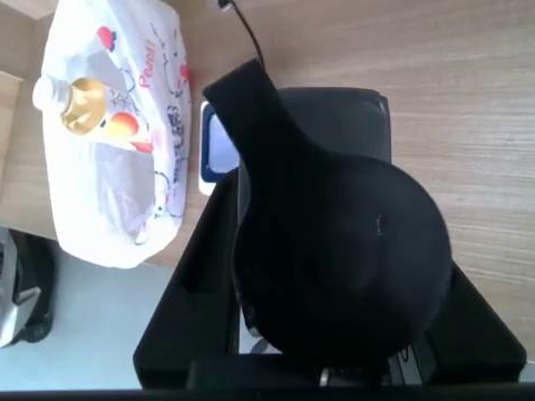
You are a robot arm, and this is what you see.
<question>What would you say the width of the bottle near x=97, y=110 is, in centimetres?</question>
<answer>Probably around 6.5 cm.</answer>
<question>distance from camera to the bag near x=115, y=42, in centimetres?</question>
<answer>That's 43.8 cm.</answer>
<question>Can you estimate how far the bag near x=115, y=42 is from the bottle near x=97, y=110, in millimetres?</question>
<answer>Around 93 mm, point to point.</answer>
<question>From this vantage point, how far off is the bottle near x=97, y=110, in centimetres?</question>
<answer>Close to 41.3 cm.</answer>
